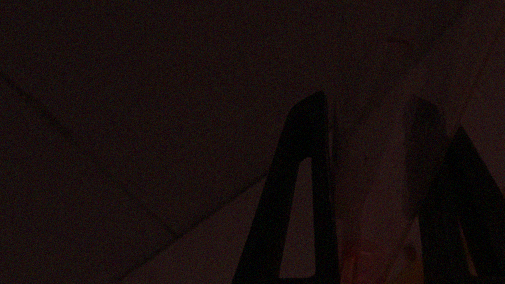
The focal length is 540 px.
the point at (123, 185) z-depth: 43.1 centimetres
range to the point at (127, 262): 48.9 centimetres
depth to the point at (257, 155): 48.1 centimetres
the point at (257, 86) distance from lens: 43.1 centimetres
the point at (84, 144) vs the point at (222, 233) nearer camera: The point at (84, 144)
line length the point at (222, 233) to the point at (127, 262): 8.6 centimetres
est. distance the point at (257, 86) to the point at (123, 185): 12.8 centimetres
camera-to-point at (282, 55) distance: 42.0 centimetres
